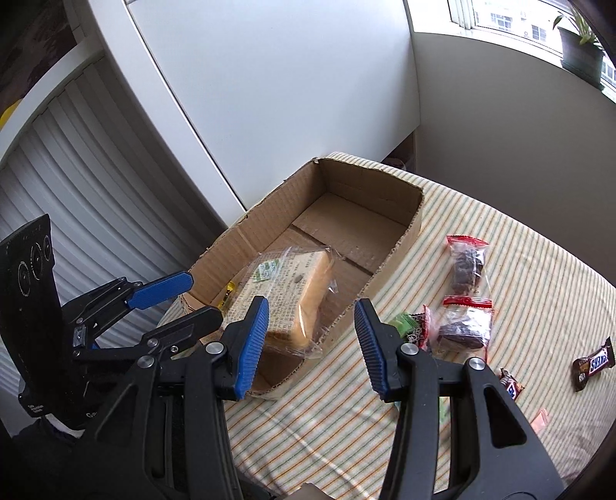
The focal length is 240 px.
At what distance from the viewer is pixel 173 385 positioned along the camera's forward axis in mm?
57

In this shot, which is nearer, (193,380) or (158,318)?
(193,380)

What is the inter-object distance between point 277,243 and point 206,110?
0.642 feet

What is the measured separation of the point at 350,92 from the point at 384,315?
388mm

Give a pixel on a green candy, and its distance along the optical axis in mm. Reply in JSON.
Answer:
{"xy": [402, 323], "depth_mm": 198}

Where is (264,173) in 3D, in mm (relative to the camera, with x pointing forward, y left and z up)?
(344, 70, 110)

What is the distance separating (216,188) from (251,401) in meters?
0.259

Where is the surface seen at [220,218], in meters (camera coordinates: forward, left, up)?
(0.318, 0.127, 0.039)

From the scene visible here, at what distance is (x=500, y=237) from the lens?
0.218 m

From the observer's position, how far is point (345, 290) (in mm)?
241

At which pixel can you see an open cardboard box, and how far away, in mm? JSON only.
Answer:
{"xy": [400, 246], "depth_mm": 197}

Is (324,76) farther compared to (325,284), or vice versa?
(324,76)

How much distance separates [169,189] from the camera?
0.355 meters

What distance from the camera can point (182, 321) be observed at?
0.376 ft

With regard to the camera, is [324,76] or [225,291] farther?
[324,76]

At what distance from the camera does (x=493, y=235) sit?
0.732 feet

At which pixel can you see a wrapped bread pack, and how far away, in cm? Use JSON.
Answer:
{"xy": [285, 296], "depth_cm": 17.7}

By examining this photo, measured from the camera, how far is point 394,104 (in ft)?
1.562

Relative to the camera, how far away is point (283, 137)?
1.099ft

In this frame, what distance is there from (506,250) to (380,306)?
168 mm
